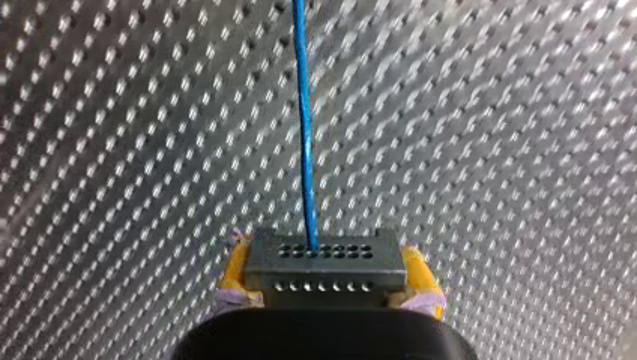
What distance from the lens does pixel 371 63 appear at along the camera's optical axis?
27.5 centimetres

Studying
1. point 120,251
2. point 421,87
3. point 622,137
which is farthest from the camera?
point 120,251

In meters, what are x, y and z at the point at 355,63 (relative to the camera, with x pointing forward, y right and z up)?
(0.275, 0.021, 0.078)

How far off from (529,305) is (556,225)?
0.092 m

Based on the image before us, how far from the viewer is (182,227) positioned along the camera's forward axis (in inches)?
13.60

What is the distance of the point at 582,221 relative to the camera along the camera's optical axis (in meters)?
0.351

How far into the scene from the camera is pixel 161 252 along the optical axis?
0.360 meters

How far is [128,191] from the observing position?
32.5 centimetres

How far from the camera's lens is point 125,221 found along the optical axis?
13.42 inches

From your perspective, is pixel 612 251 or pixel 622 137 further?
pixel 612 251

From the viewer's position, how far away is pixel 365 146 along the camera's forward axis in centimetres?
30.8

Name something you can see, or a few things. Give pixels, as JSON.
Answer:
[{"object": "grey connector", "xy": [323, 263]}]

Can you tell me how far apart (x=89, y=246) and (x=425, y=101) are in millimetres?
275

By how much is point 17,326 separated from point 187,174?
0.241 metres

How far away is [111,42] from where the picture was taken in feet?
0.868

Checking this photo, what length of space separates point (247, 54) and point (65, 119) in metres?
0.127

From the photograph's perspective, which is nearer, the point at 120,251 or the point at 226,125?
the point at 226,125

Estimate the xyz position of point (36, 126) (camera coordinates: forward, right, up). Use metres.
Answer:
(0.294, -0.184, 0.043)
